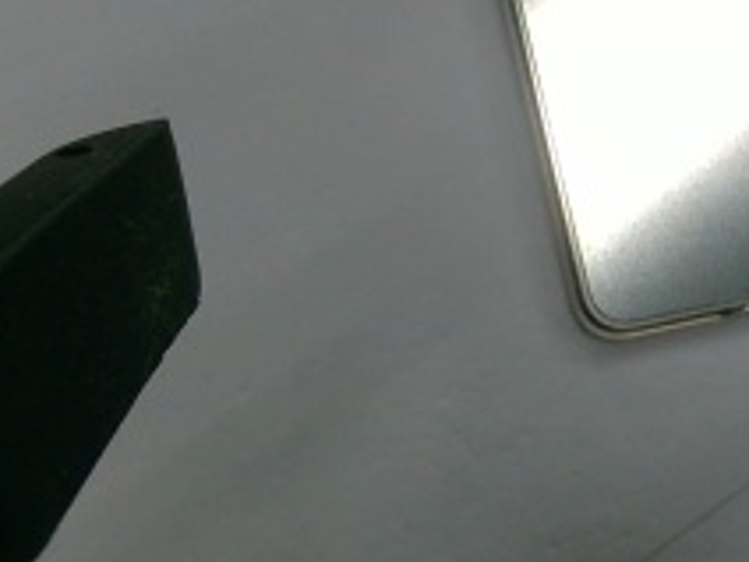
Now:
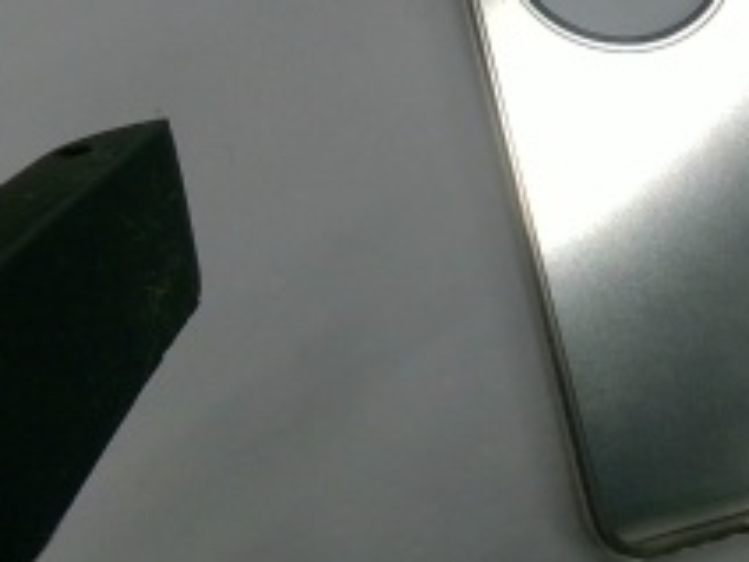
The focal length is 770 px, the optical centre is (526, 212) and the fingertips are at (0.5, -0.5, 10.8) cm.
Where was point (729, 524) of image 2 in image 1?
[706, 310]
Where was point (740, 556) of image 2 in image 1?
[717, 347]
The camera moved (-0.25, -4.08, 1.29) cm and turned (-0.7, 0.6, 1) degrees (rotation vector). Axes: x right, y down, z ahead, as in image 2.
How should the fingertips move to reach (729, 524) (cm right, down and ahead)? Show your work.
Same point in image 1: (706, 310)
Lens distortion: small
With the camera's turn undone = (706, 310) rotated by (0.7, -0.6, -1) degrees = (699, 297)
Disparity in y = 297 - 524 = -227 px
Pixels from centre = 297 - 212 = 85 px
Depth = (focal length * move down - pixels from centre * move ahead) / disparity = (770 * (-4.08) - 85 * 1.29) / (-227) = (-3141.6 - 109.65) / (-227) = -3251.25 / (-227) = 14.3 cm
Right of the camera = (x - centre x) * depth / focal length = (729 - 526) * 14.3 / 770 = 3.8 cm
Down from the camera = (y - centre y) * depth / focal length = (524 - 212) * 14.3 / 770 = 5.8 cm
From the fingertips = (right, down, depth) - fingertips = (3.8, 5.8, 14.3) - (0.5, -0.5, 10.8) = (3.3, 6.3, 3.5) cm
Between the fingers? no
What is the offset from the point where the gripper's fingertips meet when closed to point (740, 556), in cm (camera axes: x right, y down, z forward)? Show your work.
Same point in image 1: (717, 347)
Lens distortion: small
With the camera's turn undone = (717, 347) rotated by (0.7, -0.6, -1) degrees = (710, 334)
Disparity in y = 334 - 556 = -222 px
Pixels from centre = 334 - 212 = 122 px
Depth = (focal length * move down - pixels from centre * move ahead) / disparity = (770 * (-4.08) - 122 * 1.29) / (-222) = (-3141.6 - 157.38) / (-222) = -3298.98 / (-222) = 14.9 cm
Right of the camera = (x - centre x) * depth / focal length = (740 - 526) * 14.9 / 770 = 4.1 cm
Down from the camera = (y - centre y) * depth / focal length = (556 - 212) * 14.9 / 770 = 6.7 cm
From the fingertips = (right, down, depth) - fingertips = (4.1, 6.7, 14.9) - (0.5, -0.5, 10.8) = (3.6, 7.2, 4.1) cm
Between the fingers? no
